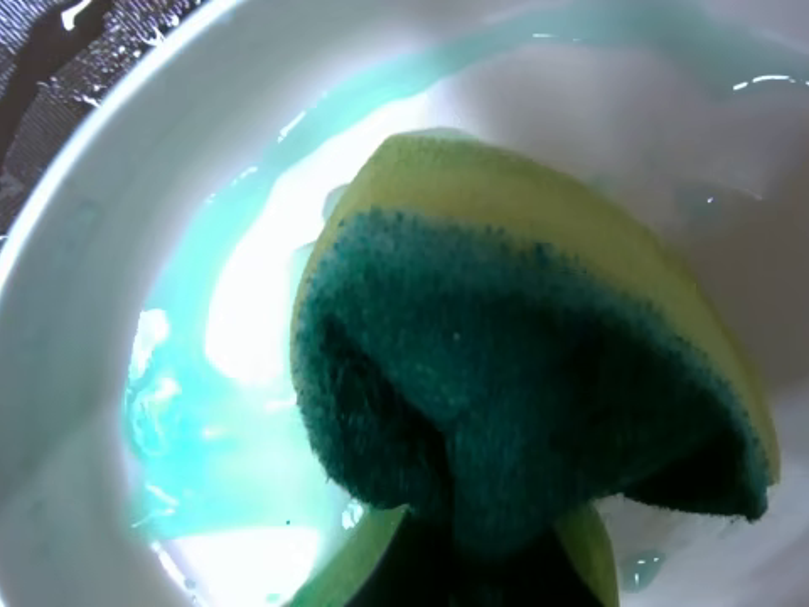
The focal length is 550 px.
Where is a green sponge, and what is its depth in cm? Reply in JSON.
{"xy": [525, 380], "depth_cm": 6.5}
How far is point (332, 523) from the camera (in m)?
0.100
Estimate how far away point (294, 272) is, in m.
0.078
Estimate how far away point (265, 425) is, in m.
0.090
